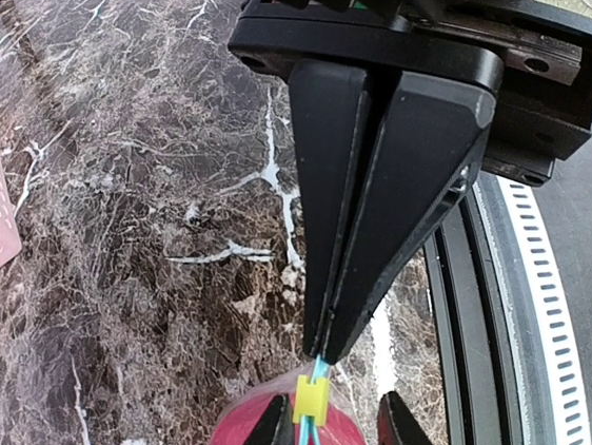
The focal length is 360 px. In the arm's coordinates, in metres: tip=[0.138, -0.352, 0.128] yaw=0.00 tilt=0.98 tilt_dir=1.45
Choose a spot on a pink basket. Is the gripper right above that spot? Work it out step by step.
Pink basket: at (13, 243)
Spot straight below the gripper: (303, 410)
Error right in the picture ≈ -0.223 m
Error up in the picture ≈ 0.085 m
Picture right, in the arm's axes = (cos(yaw), sin(yaw)) = (cos(0.00), sin(0.00)) = (1.000, 0.000)
Picture up, in the arm's axes = (-sin(yaw), cos(yaw)) = (0.000, 1.000)
Move = error right × picture right + error up × picture up = -0.223 × (1.000, 0.000) + 0.085 × (0.000, 1.000) = (-0.223, 0.085) m
New position = tip + move = (0.138, -0.352) + (-0.223, 0.085) = (-0.085, -0.267) m
Length of the move = √((-0.223)² + 0.085²) = 0.239 m
Lined up (within 0.02 m)? 0.239 ≥ 0.02, so no
